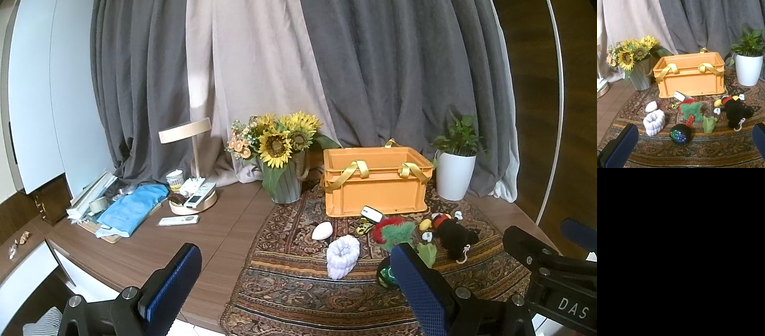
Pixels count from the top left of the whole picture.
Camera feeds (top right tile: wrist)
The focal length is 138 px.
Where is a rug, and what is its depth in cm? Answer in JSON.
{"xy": [716, 151], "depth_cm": 34.8}
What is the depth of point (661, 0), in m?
0.652
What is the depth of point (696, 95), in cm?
60.8
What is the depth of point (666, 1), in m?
0.630
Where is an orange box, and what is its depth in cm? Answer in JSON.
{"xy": [691, 75], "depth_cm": 55.9}
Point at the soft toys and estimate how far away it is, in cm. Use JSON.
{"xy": [693, 111], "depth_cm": 45.0}
